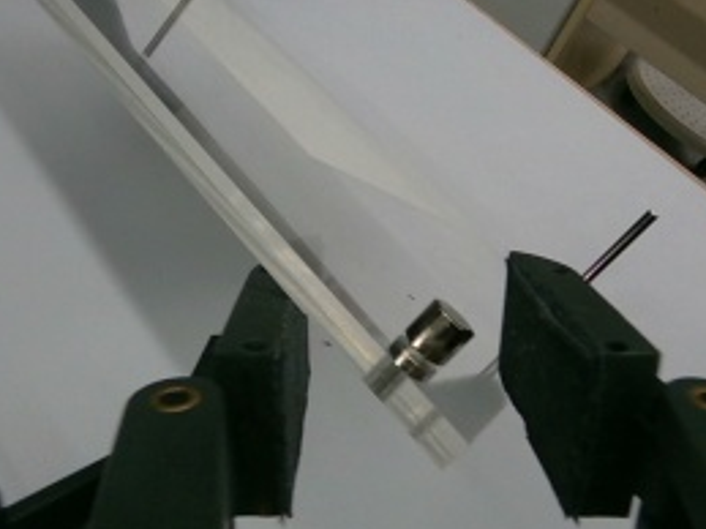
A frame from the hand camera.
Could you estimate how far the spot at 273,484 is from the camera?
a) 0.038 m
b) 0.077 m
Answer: b)
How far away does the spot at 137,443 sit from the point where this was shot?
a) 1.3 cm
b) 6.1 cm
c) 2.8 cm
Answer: b)
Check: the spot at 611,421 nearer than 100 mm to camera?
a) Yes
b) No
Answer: a)
